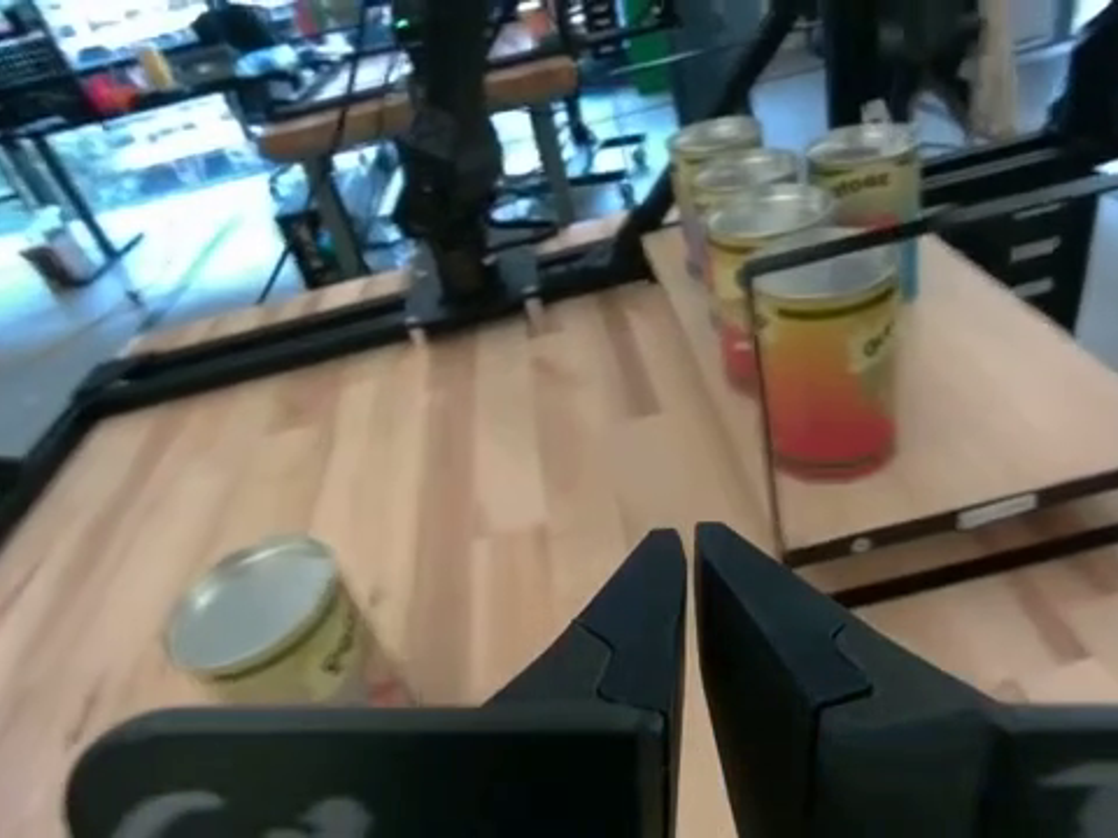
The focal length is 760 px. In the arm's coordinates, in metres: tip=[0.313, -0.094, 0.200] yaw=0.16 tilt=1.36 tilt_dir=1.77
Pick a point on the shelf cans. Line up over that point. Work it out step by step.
Shelf cans: pixel (828, 350)
Where the gripper would land: below the image
Offset right in the image ≈ 0.065 m
Offset up in the image ≈ 0.200 m
Image right, in the arm's axes = (cos(yaw), sin(yaw)) = (cos(0.16), sin(0.16)) = (0.987, 0.159)
Image up, in the arm's axes = (-sin(yaw), cos(yaw)) = (-0.159, 0.987)
Move = offset right × image right + offset up × image up = 0.065 × (0.987, 0.159) + 0.200 × (-0.159, 0.987) = (0.032, 0.208) m
New position = tip + move = (0.313, -0.094) + (0.032, 0.208) = (0.345, 0.114) m
Distance to move = √(0.032² + 0.208²) = 0.210 m
Lined up before the move (within 0.02 m)? 0.210 ≥ 0.02, so no
